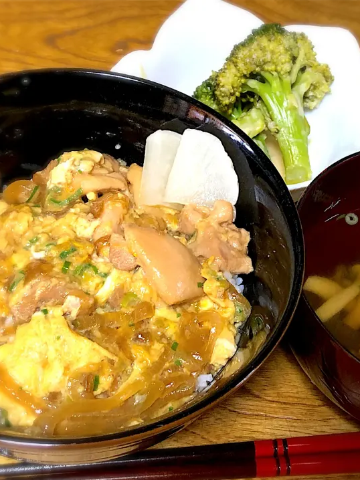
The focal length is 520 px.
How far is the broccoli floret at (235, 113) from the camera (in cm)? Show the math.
Endpoints: (201, 83), (266, 129)
Real size ≈ 4.0 cm
Size in the image = √((266 - 201)² + (129 - 83)²) = 80 px
Distance from the camera = focal length · real size / size in the image = 520 · 4.0 / 80 = 26.0 cm
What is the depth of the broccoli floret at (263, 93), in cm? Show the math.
Endpoints: (205, 80), (310, 179)
Real size ≈ 7.2 cm
Size in the image = √((310 - 205)² + (179 - 80)²) = 144 px
Distance from the camera = focal length · real size / size in the image = 520 · 7.2 / 144 = 26.0 cm
